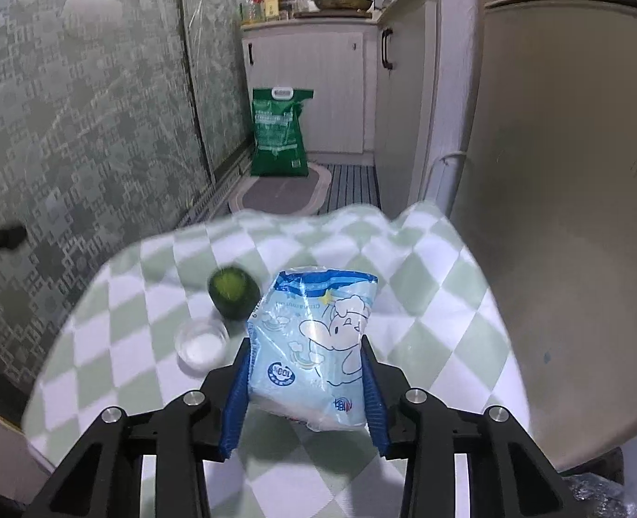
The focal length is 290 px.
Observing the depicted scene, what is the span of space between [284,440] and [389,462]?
49mm

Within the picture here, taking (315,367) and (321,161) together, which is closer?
(315,367)

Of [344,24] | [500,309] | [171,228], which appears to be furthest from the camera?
[344,24]

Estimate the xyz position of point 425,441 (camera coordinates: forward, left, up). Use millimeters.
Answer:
(58, -28, -45)

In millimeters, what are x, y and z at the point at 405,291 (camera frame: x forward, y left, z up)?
(168, -53, -20)

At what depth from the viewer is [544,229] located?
200 mm

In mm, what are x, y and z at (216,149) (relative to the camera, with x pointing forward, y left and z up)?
(1047, 406, 446)

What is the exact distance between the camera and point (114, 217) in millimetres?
518

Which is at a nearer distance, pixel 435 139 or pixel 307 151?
pixel 435 139

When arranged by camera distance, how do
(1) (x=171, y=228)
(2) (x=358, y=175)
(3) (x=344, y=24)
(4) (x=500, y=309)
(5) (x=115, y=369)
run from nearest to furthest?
(5) (x=115, y=369)
(4) (x=500, y=309)
(1) (x=171, y=228)
(3) (x=344, y=24)
(2) (x=358, y=175)

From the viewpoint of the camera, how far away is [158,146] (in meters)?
0.644

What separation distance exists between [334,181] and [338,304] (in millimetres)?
1172

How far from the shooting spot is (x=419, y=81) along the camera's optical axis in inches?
14.76

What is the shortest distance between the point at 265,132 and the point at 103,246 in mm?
896

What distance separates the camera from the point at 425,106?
1.250ft

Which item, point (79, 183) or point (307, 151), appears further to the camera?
point (307, 151)

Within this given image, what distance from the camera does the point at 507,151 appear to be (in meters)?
0.256

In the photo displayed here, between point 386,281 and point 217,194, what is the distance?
3.218ft

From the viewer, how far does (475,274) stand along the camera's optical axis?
0.168m

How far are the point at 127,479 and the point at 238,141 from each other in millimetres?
1411

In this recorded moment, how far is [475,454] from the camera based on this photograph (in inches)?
2.34

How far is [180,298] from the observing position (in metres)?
0.174

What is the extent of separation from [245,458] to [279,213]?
3.212 feet
